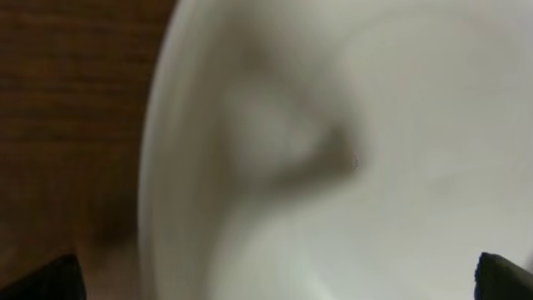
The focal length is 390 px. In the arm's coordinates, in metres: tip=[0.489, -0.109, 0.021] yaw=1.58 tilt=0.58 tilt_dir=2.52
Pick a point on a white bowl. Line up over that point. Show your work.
White bowl: at (403, 101)
Going straight down, the gripper lands at: (239, 251)
Offset right in the picture ≈ 0.059 m
Offset up in the picture ≈ 0.047 m
Picture right, in the arm's axes = (cos(yaw), sin(yaw)) = (cos(1.58), sin(1.58)) = (-0.009, 1.000)
Picture up, in the arm's axes = (-sin(yaw), cos(yaw)) = (-1.000, -0.009)
Move = offset right × picture right + offset up × picture up = 0.059 × (-0.009, 1.000) + 0.047 × (-1.000, -0.009) = (-0.048, 0.059) m
Goal = tip + move = (0.489, -0.109) + (-0.048, 0.059) = (0.441, -0.050) m
Length of the move = √((-0.048)² + 0.059²) = 0.076 m
Lined up before moving (within 0.02 m)? 0.076 ≥ 0.02, so no
